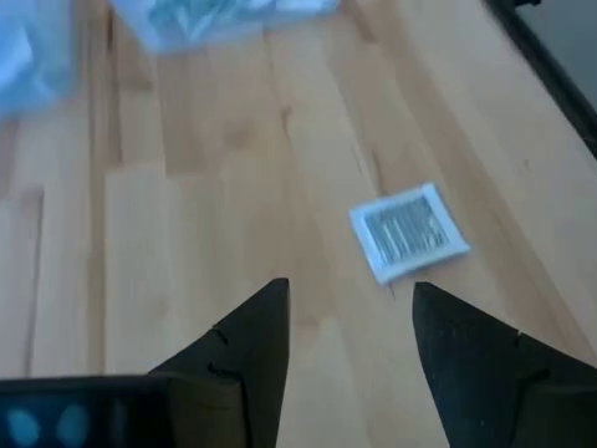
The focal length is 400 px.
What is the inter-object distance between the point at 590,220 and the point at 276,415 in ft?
0.75

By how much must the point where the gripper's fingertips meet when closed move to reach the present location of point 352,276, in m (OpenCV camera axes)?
(0.016, 0.011, 0.124)

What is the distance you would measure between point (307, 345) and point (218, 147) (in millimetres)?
153

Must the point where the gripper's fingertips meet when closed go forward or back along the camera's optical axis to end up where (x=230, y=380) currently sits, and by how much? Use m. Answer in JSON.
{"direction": "back", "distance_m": 0.050}

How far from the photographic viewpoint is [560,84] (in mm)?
275

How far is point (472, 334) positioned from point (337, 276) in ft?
0.53

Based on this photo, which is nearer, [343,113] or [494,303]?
[494,303]

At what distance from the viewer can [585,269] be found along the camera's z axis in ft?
0.71

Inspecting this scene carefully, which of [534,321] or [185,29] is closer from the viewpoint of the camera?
[534,321]

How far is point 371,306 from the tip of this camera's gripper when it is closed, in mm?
120

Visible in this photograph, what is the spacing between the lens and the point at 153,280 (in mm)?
248

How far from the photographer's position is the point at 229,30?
0.34 meters

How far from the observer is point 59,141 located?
0.31 metres

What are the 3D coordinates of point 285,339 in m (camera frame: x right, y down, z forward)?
(-0.003, 0.027, 0.094)

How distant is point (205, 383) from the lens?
0.05m

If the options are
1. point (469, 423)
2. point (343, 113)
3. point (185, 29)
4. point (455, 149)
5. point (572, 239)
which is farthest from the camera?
point (185, 29)

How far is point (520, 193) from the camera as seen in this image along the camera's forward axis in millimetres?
242

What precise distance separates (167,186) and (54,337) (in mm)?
114

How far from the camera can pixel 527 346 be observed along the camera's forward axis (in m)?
0.07

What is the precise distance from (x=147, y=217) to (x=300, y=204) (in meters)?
0.10

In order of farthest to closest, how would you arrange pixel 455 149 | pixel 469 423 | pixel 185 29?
pixel 185 29 > pixel 455 149 > pixel 469 423

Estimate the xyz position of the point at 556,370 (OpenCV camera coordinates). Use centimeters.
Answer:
(4.0, 2.3, 5.9)

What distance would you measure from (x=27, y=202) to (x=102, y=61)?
13.8 cm

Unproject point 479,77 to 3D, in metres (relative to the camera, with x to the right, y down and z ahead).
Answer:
(0.133, -0.107, 0.288)

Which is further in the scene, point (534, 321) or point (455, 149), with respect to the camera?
point (455, 149)

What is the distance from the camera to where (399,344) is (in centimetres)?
21.2

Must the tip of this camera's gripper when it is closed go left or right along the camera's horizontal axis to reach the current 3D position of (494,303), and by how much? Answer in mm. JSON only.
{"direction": "right", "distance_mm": 91}
